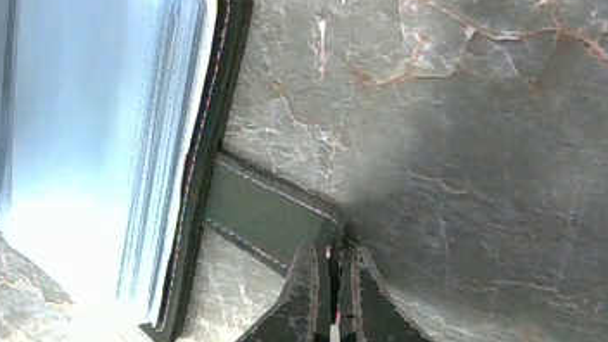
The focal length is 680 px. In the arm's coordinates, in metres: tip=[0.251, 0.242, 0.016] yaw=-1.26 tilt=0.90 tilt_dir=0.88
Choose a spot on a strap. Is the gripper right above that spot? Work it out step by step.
Strap: pixel (266, 215)
Where the gripper would land: (352, 255)
Gap right in the image ≈ -0.024 m
Gap up in the image ≈ 0.008 m
Image right, in the arm's axes = (cos(yaw), sin(yaw)) = (cos(-1.26), sin(-1.26)) = (0.306, -0.952)
Image up, in the arm's axes = (-sin(yaw), cos(yaw)) = (0.952, 0.306)
Move = gap right * image right + gap up * image up = -0.024 * (0.306, -0.952) + 0.008 * (0.952, 0.306) = (0.000, 0.025) m
New position = tip + move = (0.251, 0.242) + (0.000, 0.025) = (0.251, 0.267) m
Distance to move = sqrt(0.000^2 + 0.025^2) = 0.025 m
Lined up (within 0.02 m)? 0.025 >= 0.02, so no
